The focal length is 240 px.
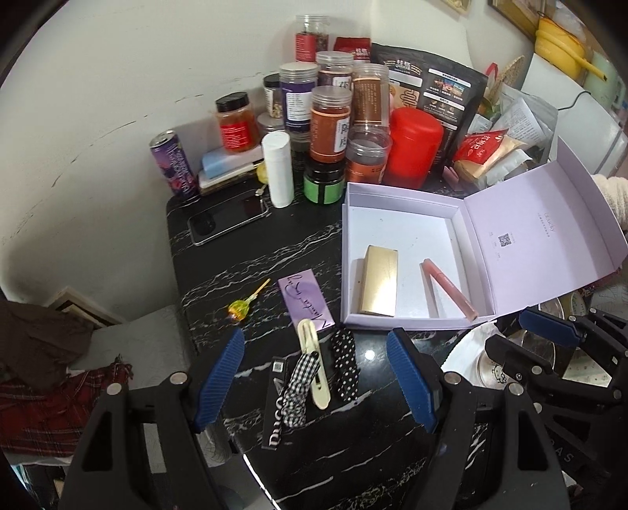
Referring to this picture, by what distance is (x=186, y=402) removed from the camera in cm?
6.3

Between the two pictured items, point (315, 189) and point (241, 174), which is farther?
point (241, 174)

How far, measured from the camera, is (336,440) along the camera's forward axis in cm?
24.4

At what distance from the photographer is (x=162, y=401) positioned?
0.058 metres

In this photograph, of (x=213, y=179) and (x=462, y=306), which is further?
(x=213, y=179)

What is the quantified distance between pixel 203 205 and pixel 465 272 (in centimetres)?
49.5

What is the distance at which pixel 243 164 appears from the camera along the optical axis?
0.423 metres

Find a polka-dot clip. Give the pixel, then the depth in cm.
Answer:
(345, 369), 26.7 cm

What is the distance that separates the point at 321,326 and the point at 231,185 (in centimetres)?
32.5

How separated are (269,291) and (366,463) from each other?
0.915ft

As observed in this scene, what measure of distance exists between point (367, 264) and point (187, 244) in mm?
301

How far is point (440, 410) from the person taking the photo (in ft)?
0.201

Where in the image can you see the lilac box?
(353,274)

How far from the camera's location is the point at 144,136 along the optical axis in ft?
1.024

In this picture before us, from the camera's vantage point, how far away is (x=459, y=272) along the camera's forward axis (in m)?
0.356

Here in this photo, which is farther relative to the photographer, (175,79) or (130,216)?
(130,216)

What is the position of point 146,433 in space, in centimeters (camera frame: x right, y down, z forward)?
(-45.9, 46.4, 41.6)

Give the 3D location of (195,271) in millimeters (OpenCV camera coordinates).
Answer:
(-189, 10, 356)

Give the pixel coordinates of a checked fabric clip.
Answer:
[296,388]

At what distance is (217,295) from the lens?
337mm

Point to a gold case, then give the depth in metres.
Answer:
(378, 284), 0.303 metres

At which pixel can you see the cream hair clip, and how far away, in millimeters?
(320, 391), 253 millimeters

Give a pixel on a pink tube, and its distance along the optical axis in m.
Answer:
[450, 290], 0.298 m
